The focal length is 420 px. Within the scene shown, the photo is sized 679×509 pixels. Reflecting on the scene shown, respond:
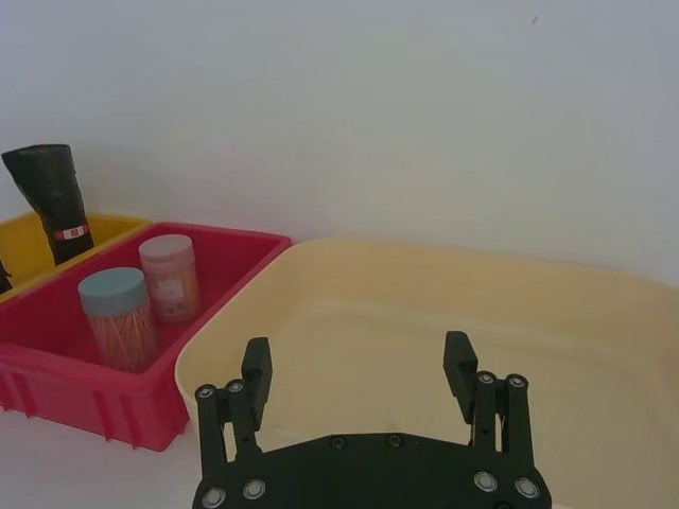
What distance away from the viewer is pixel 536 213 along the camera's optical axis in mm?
385

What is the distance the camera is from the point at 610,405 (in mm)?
325

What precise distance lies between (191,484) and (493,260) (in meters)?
0.307

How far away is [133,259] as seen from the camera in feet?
1.486

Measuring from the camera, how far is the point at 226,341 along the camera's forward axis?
0.315 m

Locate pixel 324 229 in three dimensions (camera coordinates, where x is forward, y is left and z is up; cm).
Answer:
(45.2, 1.7, 2.7)

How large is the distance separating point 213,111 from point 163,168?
0.097 metres

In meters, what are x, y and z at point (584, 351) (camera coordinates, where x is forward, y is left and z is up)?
(0.381, -0.225, -0.089)

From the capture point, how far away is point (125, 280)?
1.117 feet

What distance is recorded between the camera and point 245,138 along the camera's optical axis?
0.434 meters

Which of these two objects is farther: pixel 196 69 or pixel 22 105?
pixel 22 105

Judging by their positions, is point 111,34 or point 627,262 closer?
point 627,262

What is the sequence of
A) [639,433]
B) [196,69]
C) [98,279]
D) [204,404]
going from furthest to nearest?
[196,69] → [98,279] → [639,433] → [204,404]

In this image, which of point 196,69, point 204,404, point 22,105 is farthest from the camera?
point 22,105

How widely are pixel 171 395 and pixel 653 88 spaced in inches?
16.71

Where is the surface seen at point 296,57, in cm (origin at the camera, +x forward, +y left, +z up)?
(38.7, 4.0, 18.4)

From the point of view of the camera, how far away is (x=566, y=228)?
38.3cm

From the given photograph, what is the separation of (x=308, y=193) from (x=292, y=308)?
12.1 cm

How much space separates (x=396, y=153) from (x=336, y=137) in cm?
6.0

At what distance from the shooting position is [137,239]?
458 mm

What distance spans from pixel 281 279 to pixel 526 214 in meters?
0.237

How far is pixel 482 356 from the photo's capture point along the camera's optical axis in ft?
1.235

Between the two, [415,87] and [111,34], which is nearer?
[415,87]
